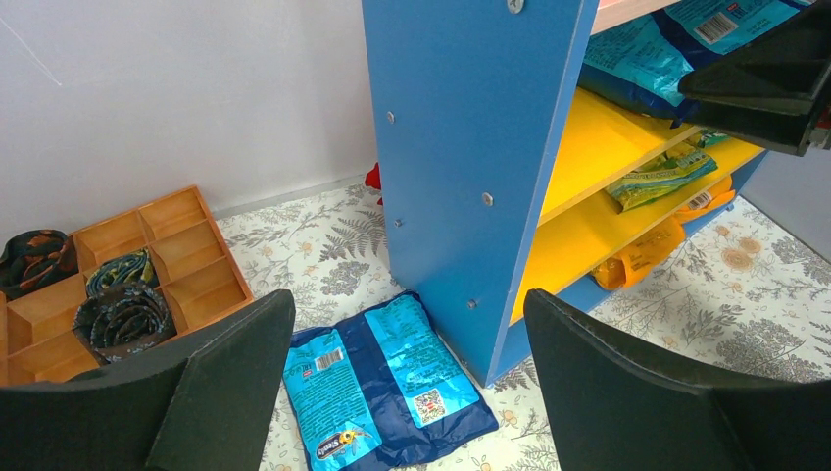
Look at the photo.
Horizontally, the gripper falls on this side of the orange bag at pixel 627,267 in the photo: left
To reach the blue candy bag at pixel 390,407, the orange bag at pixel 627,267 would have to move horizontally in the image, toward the left.
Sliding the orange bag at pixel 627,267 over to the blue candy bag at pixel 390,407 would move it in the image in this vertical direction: down.
